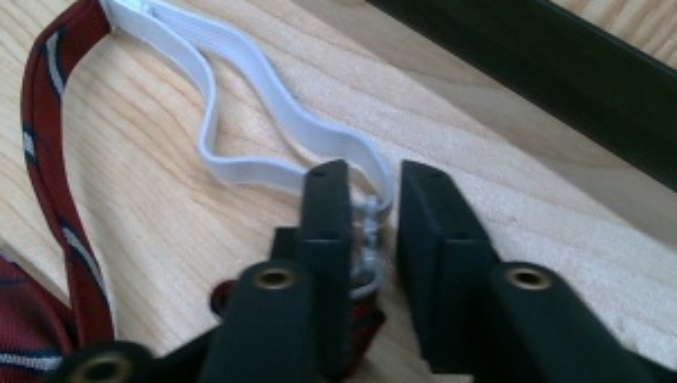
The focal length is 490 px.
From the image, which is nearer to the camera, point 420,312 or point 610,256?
point 420,312

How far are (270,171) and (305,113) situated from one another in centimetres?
1.8

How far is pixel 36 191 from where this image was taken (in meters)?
0.12

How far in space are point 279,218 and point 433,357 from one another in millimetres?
53

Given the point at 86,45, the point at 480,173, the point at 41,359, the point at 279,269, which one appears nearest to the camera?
the point at 279,269

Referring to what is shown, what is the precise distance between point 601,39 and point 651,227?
0.05 metres

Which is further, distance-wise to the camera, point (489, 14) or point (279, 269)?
point (489, 14)

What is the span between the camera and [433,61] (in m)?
0.13

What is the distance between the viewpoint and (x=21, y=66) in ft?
0.47

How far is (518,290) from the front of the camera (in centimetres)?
6.8

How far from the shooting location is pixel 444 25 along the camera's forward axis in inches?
5.03

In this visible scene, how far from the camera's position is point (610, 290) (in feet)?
0.36

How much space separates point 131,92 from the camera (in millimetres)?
136

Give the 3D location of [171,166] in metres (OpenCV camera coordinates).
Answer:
(-0.044, -0.006, 0.126)

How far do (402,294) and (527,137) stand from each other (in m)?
0.06

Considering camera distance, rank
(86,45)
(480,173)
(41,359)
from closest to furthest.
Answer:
(41,359)
(480,173)
(86,45)

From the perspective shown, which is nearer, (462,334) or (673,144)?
(462,334)

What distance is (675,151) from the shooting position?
10.6cm

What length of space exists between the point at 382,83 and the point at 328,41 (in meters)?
0.02

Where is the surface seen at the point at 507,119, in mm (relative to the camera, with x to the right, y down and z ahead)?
(44, -19, 126)

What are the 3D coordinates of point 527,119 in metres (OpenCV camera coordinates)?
(0.049, -0.018, 0.125)

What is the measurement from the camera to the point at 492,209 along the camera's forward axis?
117 millimetres

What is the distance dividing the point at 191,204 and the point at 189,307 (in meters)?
0.03
